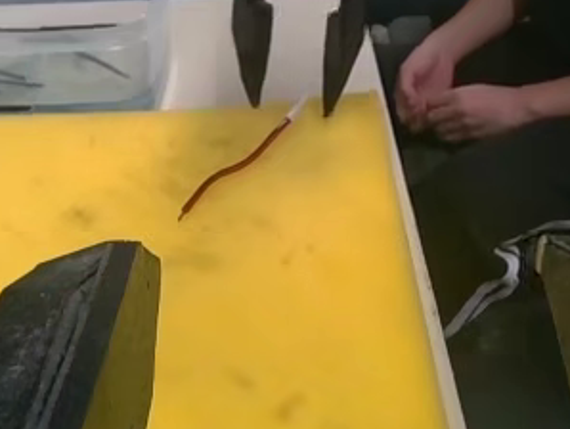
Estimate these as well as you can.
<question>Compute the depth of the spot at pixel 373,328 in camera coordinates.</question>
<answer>Looking through the camera, the spot at pixel 373,328 is about 25.6 centimetres away.</answer>
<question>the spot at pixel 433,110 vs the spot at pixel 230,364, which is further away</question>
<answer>Out of the spot at pixel 433,110 and the spot at pixel 230,364, the one further from the camera is the spot at pixel 433,110.</answer>
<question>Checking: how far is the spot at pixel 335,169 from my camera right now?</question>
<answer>The camera is separated from the spot at pixel 335,169 by 34.2 centimetres.</answer>
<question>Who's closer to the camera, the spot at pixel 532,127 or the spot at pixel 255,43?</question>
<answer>Between the spot at pixel 532,127 and the spot at pixel 255,43, the one closer to the camera is the spot at pixel 255,43.</answer>
